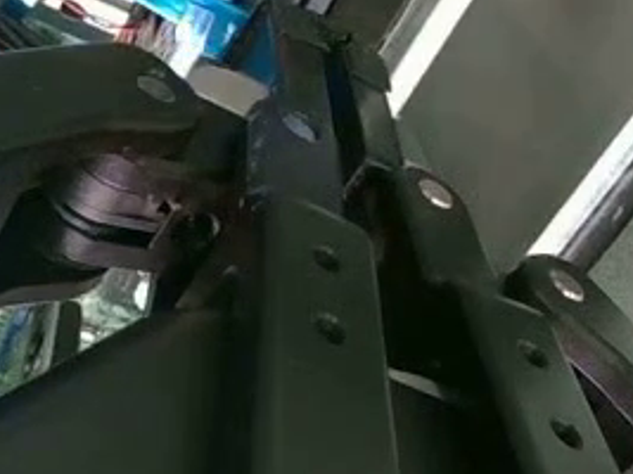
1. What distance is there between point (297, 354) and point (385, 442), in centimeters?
1.0 centimeters
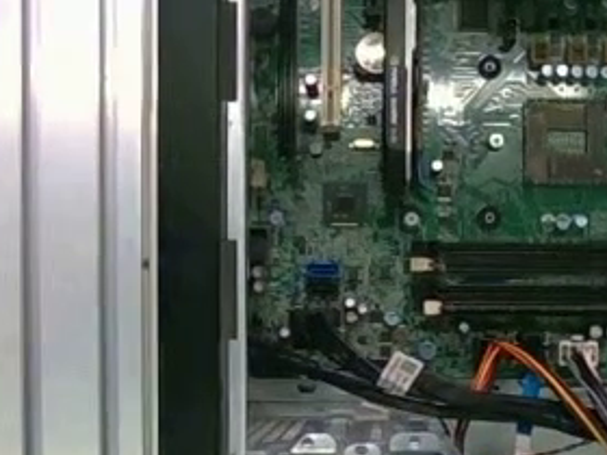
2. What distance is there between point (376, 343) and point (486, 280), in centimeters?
6.2 centimeters
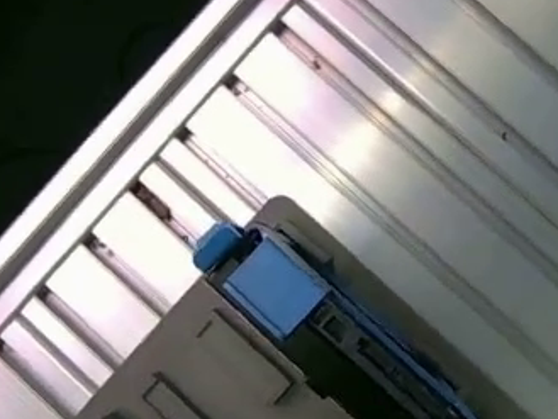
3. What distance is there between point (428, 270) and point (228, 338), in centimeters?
11.4 centimeters
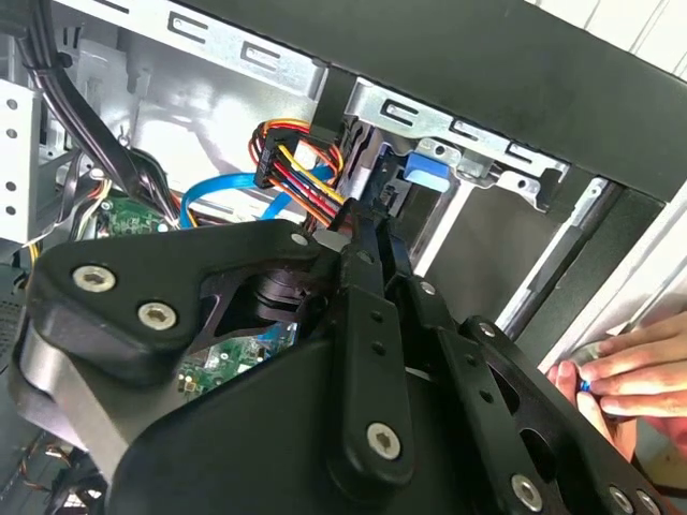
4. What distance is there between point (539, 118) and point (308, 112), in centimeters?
19.4 centimeters
